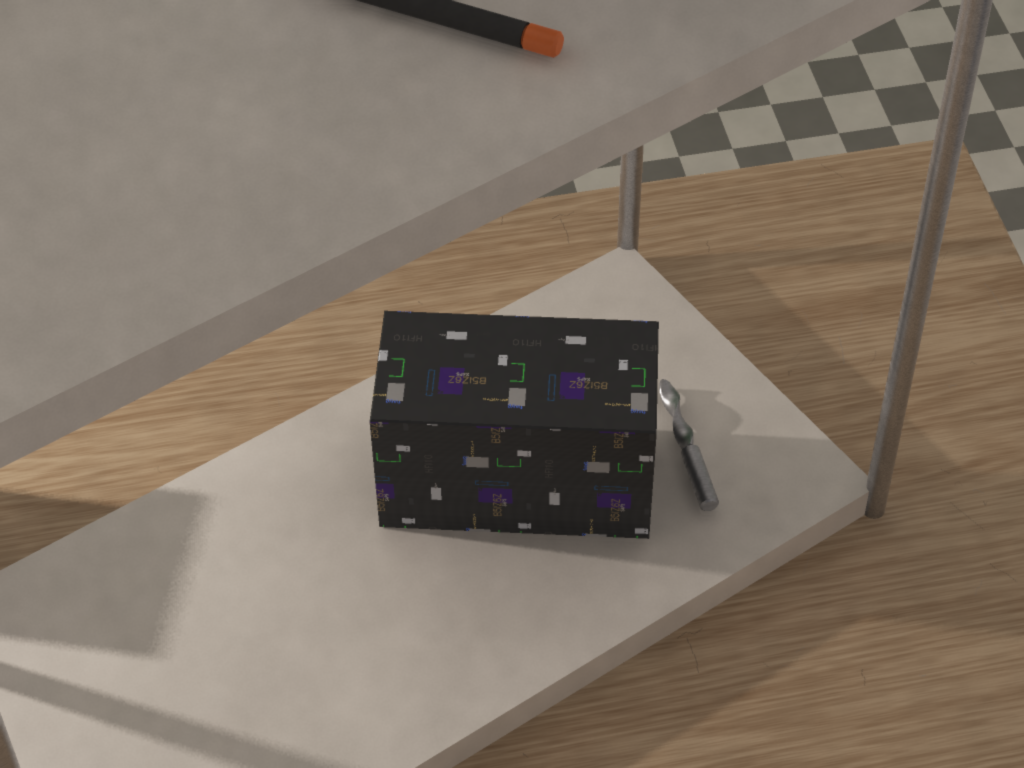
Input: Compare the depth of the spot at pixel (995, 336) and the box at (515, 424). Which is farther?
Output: spot at pixel (995, 336)
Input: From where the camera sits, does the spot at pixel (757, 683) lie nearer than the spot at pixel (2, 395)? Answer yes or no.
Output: No.
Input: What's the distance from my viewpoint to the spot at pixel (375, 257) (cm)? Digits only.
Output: 63.9
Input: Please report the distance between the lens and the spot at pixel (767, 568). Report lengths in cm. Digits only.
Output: 94.7
